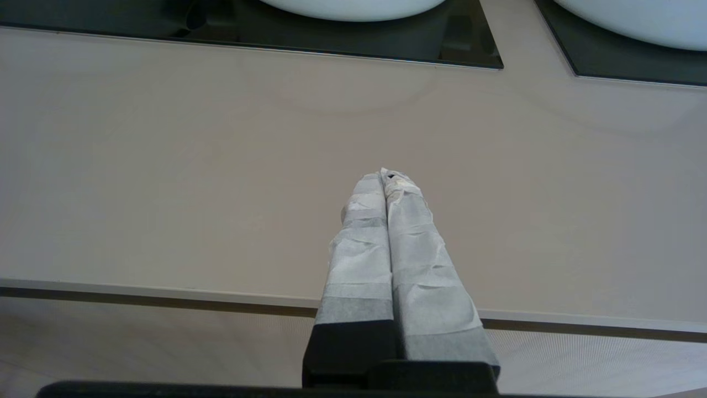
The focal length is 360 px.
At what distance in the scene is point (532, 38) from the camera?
39.9 cm

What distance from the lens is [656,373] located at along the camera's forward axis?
0.226 m

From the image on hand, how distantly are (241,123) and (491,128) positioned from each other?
214mm

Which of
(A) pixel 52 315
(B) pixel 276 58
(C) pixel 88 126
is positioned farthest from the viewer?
(B) pixel 276 58

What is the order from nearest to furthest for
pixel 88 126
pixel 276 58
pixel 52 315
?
pixel 52 315, pixel 88 126, pixel 276 58

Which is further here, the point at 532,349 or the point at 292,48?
the point at 292,48

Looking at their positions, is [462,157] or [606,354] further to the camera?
[462,157]

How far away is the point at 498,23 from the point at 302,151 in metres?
0.302

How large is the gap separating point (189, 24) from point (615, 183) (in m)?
0.433

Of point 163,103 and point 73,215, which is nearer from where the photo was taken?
point 73,215

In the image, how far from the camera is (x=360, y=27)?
0.390 meters

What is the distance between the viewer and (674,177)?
28.7 centimetres

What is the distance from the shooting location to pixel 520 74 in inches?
14.05

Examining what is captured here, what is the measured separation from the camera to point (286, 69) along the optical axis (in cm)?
34.0

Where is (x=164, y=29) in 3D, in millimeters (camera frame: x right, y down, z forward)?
(-199, -179, 368)

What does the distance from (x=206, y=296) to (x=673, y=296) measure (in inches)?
11.52

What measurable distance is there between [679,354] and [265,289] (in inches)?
10.24

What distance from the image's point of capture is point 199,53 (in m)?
0.347

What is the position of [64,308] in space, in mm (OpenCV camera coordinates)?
(-170, 63, 205)

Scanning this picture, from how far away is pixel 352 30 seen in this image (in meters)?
0.386

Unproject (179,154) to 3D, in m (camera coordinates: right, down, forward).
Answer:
(-0.135, -0.035, 0.271)

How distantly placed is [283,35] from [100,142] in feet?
0.668

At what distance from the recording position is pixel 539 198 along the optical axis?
10.47 inches
